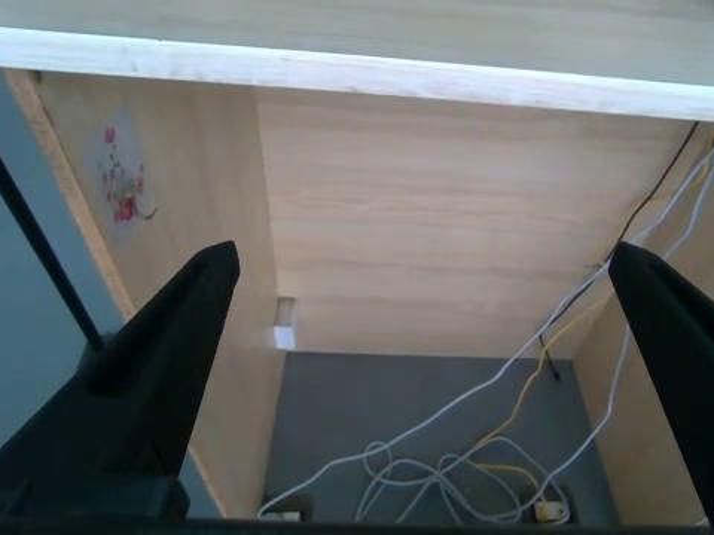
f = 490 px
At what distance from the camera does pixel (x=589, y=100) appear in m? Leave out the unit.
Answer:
0.243
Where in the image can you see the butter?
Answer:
not in frame
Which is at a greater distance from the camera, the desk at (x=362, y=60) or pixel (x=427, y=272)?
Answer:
pixel (x=427, y=272)
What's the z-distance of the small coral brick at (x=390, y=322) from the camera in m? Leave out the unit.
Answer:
can't see any small coral brick
